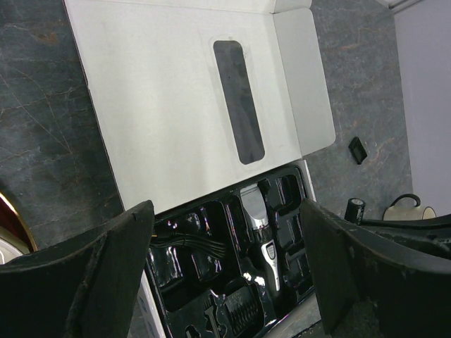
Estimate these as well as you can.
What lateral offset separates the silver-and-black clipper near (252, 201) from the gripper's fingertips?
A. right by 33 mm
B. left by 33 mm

A

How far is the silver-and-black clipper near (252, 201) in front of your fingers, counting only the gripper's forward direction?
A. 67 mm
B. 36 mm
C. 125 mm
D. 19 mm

C

